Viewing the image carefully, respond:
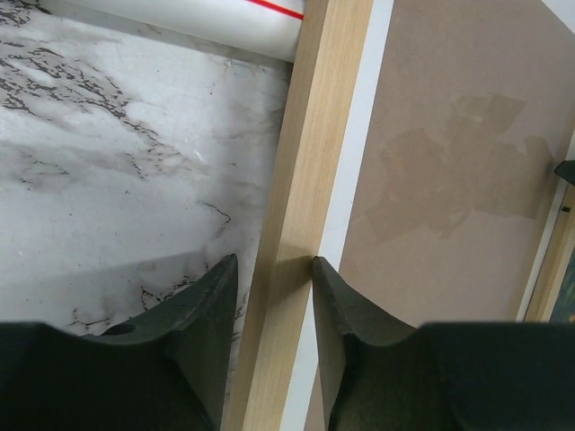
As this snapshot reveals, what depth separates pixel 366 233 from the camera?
0.603 ft

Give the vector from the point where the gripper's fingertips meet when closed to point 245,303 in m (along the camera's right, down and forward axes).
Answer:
(-0.015, 0.022, 0.024)

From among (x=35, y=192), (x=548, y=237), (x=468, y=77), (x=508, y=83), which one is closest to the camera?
(x=35, y=192)

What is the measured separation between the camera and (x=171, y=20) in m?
0.120

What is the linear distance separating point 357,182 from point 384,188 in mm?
21

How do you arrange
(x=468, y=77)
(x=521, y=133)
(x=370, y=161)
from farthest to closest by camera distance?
(x=521, y=133), (x=468, y=77), (x=370, y=161)

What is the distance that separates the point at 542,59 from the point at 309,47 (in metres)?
0.209

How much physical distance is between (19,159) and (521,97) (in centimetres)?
28.8

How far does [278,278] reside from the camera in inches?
5.53

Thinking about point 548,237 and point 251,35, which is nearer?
point 251,35

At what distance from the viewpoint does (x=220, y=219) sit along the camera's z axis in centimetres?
15.9

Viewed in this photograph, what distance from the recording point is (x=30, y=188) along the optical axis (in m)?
0.118

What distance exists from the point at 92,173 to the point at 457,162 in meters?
0.198

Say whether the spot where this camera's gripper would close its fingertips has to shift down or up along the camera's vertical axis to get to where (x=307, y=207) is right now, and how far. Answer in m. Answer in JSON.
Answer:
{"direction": "up", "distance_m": 0.024}

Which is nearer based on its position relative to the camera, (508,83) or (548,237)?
(508,83)

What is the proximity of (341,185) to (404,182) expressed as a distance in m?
0.047

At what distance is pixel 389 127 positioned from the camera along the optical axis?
175 mm

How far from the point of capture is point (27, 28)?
0.112 m

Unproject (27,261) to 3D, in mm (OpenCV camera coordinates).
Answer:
(-91, 14, 120)

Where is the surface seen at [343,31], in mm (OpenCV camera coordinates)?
(21, -73, 135)

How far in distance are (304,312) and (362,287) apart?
52 millimetres

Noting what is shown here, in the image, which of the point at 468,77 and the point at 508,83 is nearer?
the point at 468,77

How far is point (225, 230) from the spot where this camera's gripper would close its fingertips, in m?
0.029

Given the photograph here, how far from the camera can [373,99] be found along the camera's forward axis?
0.164m

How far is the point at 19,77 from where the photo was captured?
112 millimetres

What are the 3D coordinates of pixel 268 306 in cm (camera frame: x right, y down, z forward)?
(-0.9, 3.5, 14.0)

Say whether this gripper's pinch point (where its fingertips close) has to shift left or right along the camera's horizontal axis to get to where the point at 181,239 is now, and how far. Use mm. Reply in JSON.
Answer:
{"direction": "left", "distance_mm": 40}
